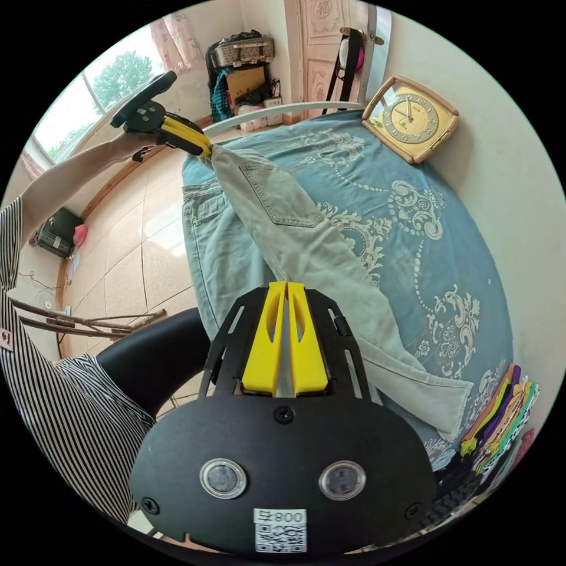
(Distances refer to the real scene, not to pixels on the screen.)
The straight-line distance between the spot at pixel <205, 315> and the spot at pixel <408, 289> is 49.1 cm.
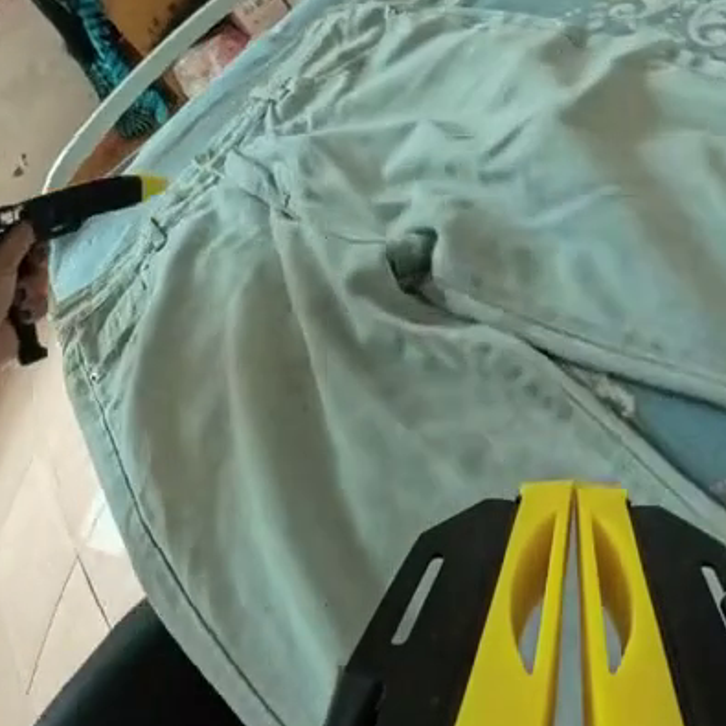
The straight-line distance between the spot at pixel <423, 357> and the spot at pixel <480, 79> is 27.0 cm.
